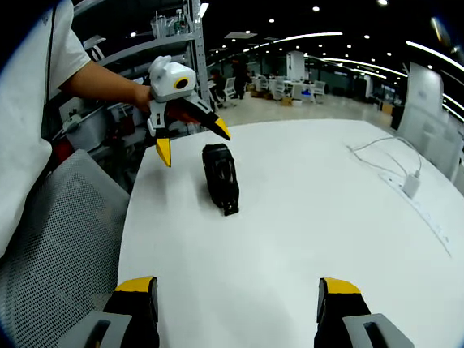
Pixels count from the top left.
- What is the depth value of the tape measure?
A: 121.7 centimeters
B: 25.8 centimeters
C: 56.1 centimeters
- B: 25.8 centimeters
- Does the tape measure have a width larger than 7 centimeters?
A: Yes
B: No
- B: No
